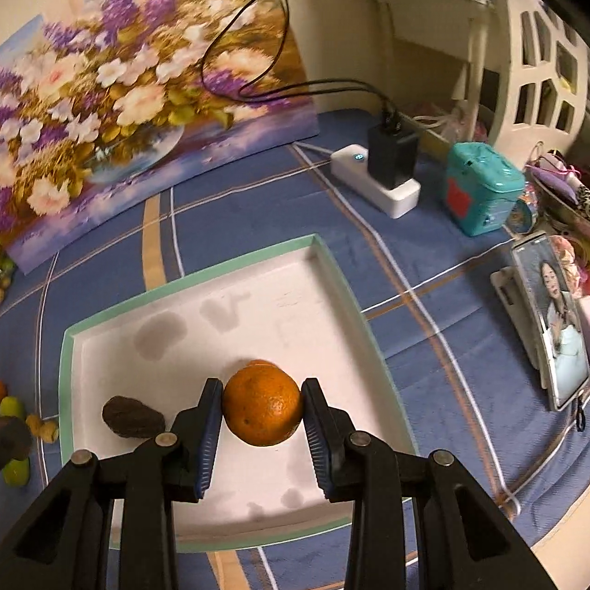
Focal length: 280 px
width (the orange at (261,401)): 3.2 centimetres
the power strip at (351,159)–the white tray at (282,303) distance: 20.4 centimetres
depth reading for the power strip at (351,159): 29.7 centimetres
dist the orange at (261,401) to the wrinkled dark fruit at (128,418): 16.2 centimetres
